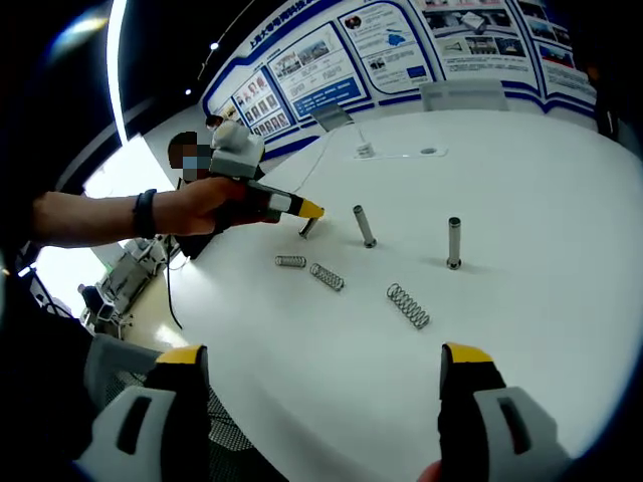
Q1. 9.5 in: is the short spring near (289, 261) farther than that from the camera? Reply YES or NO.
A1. YES

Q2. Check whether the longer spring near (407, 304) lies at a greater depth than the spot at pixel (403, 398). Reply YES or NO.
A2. YES

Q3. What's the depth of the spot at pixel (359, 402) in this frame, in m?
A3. It's about 0.138 m away.

